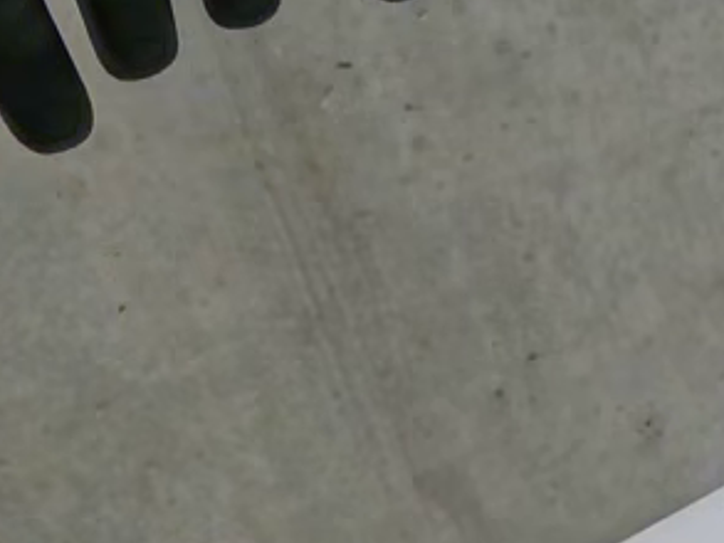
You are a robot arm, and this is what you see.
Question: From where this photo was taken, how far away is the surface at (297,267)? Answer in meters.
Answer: 0.706 m.

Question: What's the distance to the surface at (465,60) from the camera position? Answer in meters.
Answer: 0.752 m.

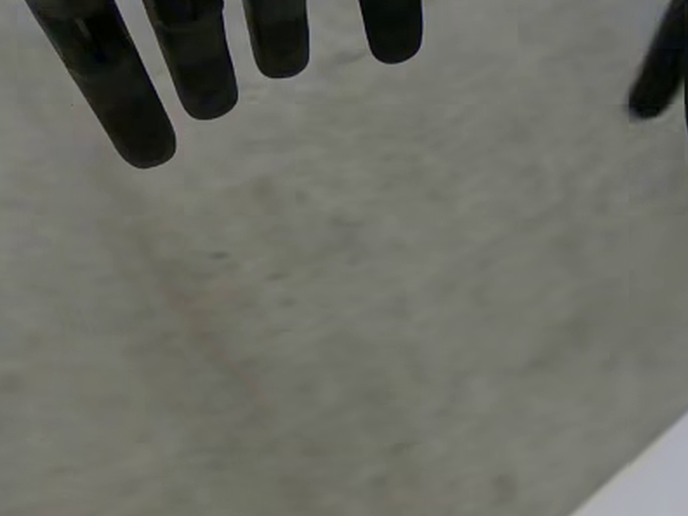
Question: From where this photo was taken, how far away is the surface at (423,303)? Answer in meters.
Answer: 0.730 m.

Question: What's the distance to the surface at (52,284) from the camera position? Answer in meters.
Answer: 0.636 m.

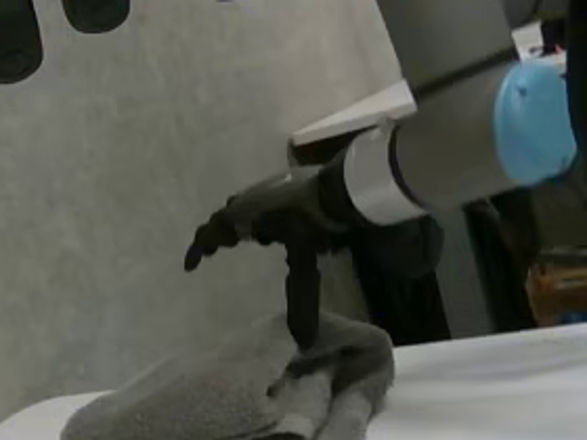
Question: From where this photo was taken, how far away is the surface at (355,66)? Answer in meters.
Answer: 2.346 m.

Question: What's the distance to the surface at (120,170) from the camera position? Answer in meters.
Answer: 1.201 m.

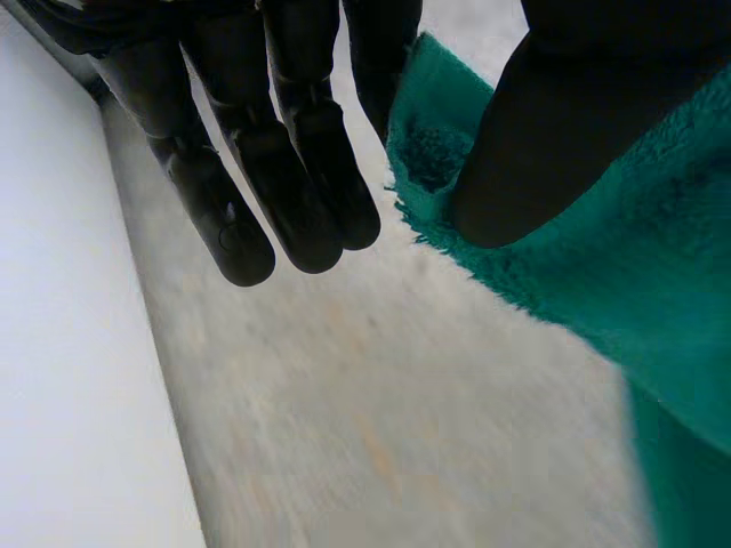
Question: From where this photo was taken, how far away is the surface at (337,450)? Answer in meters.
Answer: 0.519 m.

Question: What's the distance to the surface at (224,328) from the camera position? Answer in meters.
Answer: 0.667 m.

